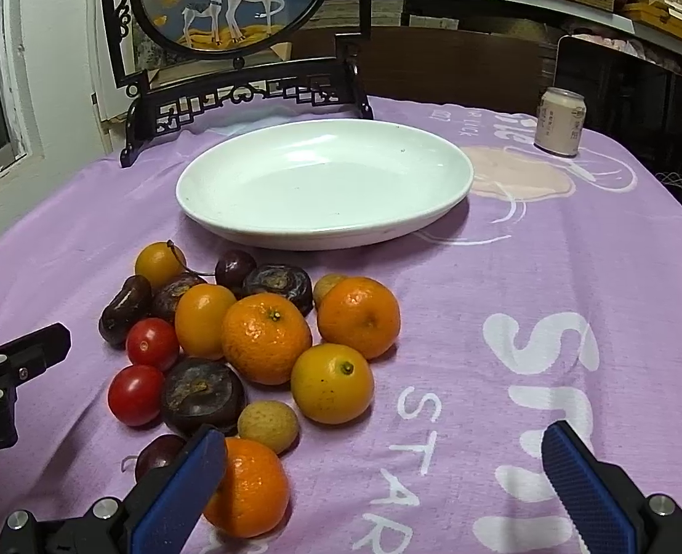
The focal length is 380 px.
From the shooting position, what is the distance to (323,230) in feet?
0.723

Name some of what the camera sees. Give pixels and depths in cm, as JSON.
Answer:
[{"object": "can", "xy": [561, 122], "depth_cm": 40.8}, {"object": "white oval dish", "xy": [324, 187], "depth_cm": 33.7}]

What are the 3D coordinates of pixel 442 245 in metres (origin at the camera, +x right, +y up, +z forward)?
(0.073, 0.023, 0.268)

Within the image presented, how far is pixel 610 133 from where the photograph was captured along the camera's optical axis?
865 millimetres

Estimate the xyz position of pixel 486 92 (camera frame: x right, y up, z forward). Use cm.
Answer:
(43.1, 59.2, 102.3)

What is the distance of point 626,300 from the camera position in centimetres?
20.3

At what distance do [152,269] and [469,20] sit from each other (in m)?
1.246

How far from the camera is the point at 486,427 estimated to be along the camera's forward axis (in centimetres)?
15.2

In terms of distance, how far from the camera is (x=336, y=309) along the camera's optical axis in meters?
0.176

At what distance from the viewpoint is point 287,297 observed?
0.208 meters

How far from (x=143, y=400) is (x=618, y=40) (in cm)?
140.2

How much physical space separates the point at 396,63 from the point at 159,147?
0.858 metres

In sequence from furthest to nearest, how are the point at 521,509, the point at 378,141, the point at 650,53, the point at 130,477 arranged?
the point at 650,53 → the point at 378,141 → the point at 130,477 → the point at 521,509

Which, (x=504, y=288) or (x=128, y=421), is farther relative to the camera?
(x=504, y=288)

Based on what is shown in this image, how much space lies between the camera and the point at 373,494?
0.132 meters

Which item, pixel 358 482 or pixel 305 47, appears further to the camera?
pixel 305 47

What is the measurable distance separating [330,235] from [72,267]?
250 mm

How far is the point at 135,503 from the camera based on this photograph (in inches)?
2.50
